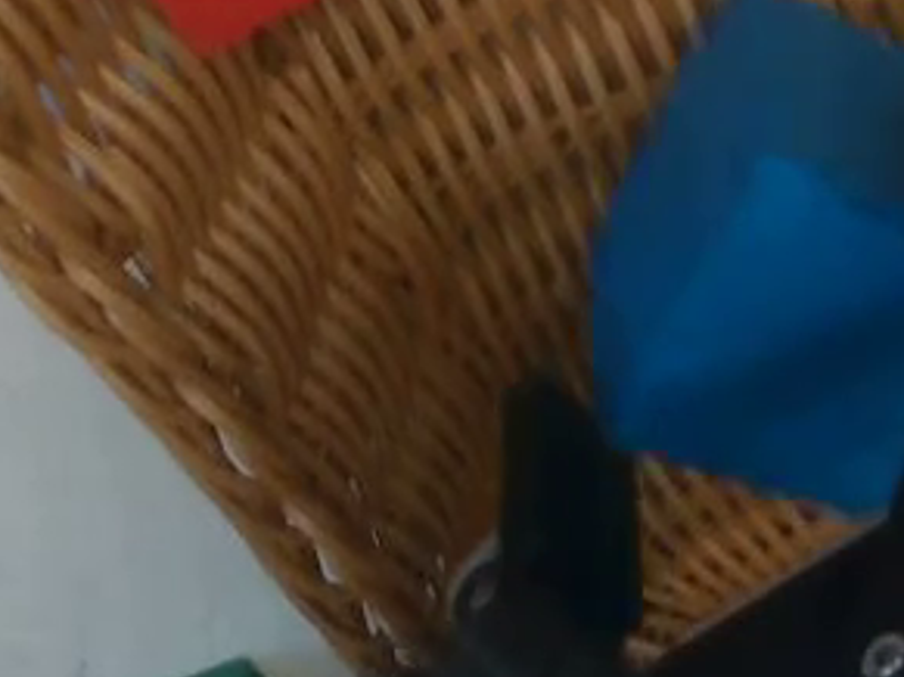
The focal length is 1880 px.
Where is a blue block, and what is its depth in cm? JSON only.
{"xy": [799, 259], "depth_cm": 22.3}
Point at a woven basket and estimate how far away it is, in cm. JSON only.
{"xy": [309, 237], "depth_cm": 28.2}
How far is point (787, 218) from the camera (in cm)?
21.9
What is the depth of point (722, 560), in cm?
35.3
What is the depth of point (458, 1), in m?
0.28
